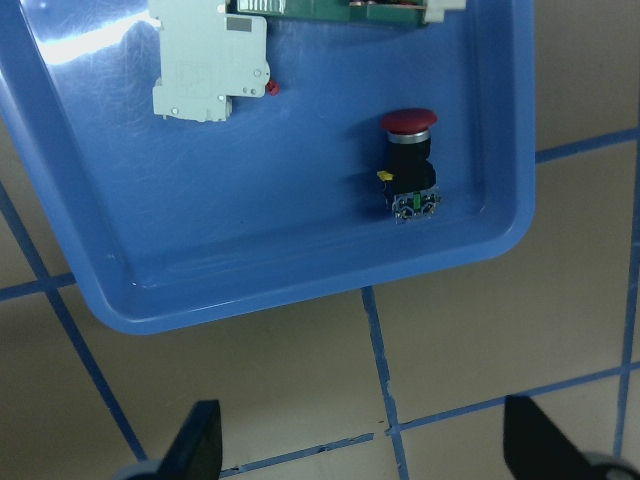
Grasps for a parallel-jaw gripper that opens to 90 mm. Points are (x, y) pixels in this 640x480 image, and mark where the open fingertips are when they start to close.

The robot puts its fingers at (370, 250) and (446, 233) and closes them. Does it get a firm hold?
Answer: No

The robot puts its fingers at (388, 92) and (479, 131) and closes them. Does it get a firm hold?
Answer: No

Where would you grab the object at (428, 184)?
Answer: [[362, 173], [445, 159]]

